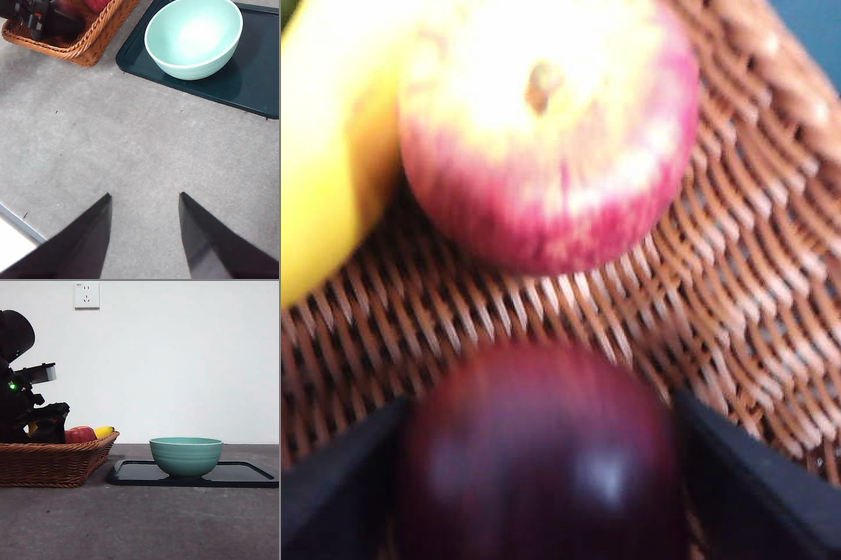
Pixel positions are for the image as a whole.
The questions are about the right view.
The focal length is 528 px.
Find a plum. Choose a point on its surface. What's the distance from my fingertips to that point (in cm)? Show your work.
Where the fingertips would meet: pixel (548, 407), depth ≈ 12.3 cm
Plum: pixel (541, 456), depth ≈ 8.5 cm
Ahead = object depth - fingertip depth = 8.5 - 12.3 = -3.8 cm
Right of the fingertips ≈ -0.1 cm
Down from the fingertips ≈ -0.2 cm
Straight-line distance = √(ahead² + right² + down²) = √((-3.8)² + (-0.1)² + (-0.2)²) = 3.8 cm
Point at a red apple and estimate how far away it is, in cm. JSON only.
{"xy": [547, 129], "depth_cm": 10.3}
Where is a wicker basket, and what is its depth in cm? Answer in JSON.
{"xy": [769, 269], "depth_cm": 13.7}
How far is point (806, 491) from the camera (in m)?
0.079
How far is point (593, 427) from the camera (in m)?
0.088
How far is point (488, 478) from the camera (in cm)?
8.4
